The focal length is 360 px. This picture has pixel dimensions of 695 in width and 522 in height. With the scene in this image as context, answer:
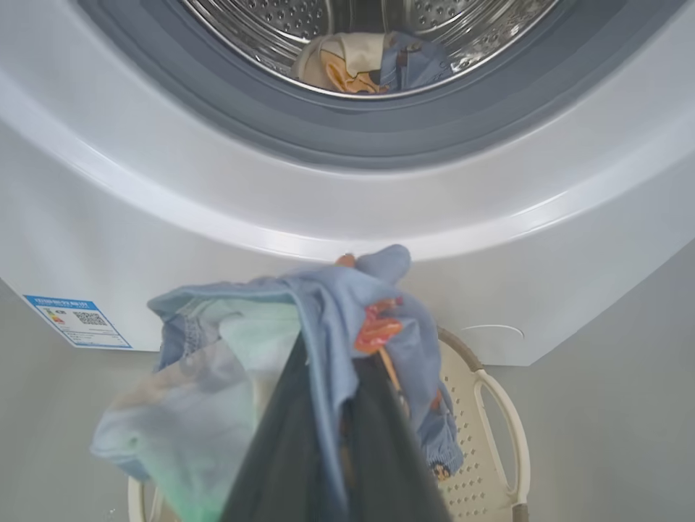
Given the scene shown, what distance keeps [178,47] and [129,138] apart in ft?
0.208

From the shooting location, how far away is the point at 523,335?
41.4cm

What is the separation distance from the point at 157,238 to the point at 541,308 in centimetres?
36.0

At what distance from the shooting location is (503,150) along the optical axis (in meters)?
0.236

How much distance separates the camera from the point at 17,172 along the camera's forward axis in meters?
0.215

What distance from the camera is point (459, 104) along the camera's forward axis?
9.67 inches

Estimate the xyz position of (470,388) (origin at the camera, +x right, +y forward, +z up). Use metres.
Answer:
(0.118, 0.346, -0.122)

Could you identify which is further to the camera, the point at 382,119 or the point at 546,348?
the point at 546,348

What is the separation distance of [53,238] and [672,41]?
420 millimetres

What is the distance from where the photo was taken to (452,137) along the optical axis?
23.2 centimetres

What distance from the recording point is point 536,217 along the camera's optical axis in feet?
0.879

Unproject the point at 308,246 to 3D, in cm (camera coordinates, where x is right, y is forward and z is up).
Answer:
(-3.2, 29.2, 1.1)

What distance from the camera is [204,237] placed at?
268mm

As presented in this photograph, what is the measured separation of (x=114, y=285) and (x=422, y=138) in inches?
11.34

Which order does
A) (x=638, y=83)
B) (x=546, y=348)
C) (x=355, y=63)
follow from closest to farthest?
(x=638, y=83) → (x=355, y=63) → (x=546, y=348)

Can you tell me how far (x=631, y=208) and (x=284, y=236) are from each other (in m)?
0.259

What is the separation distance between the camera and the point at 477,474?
0.326m

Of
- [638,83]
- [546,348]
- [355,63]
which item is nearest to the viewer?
[638,83]

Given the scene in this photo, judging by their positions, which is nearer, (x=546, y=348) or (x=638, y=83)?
(x=638, y=83)

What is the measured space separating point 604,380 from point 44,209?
26.23 inches

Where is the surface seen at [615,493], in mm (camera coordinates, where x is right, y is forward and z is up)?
(315, 415, -274)

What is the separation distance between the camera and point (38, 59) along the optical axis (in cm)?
17.9

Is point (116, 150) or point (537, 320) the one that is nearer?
point (116, 150)
